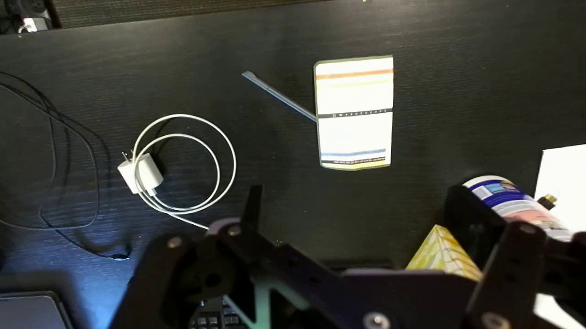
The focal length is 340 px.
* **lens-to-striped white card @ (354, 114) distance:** 45.3 cm
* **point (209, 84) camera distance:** 43.7 cm
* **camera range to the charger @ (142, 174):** 45.9 cm
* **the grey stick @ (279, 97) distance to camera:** 44.3 cm
